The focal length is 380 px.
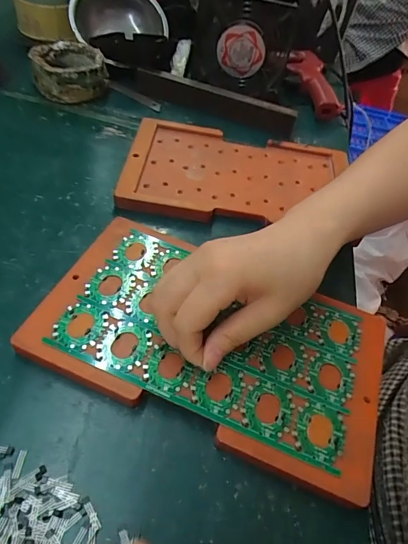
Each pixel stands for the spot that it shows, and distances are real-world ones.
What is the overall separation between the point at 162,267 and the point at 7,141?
0.781 ft

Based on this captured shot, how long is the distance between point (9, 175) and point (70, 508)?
0.30 meters

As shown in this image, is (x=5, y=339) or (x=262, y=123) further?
(x=262, y=123)

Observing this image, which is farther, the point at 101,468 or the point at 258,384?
the point at 258,384

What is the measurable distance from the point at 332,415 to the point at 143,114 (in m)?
0.40

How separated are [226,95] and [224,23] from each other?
90 millimetres

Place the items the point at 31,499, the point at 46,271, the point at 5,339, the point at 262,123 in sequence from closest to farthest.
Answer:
1. the point at 31,499
2. the point at 5,339
3. the point at 46,271
4. the point at 262,123

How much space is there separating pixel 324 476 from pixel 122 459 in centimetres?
12.0

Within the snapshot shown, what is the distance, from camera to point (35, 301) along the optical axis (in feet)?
0.94

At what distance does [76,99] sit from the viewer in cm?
46.0

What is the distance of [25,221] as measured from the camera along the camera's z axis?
1.113ft

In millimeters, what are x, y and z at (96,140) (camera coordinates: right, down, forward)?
(-118, -144, 419)

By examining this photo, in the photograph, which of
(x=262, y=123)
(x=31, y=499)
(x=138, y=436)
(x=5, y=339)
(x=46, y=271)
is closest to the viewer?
(x=31, y=499)

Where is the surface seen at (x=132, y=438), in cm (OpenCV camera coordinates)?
(-4.4, 10.4, 23.8)

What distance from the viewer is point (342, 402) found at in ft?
0.83

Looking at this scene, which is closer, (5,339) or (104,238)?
(5,339)

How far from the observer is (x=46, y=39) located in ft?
1.74

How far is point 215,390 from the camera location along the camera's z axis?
0.25 m

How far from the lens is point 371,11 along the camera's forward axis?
1.22m

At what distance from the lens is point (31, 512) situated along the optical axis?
0.20 metres

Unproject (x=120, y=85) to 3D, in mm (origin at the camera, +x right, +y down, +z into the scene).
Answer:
(-108, -242, 497)

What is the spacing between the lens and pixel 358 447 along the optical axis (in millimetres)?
237
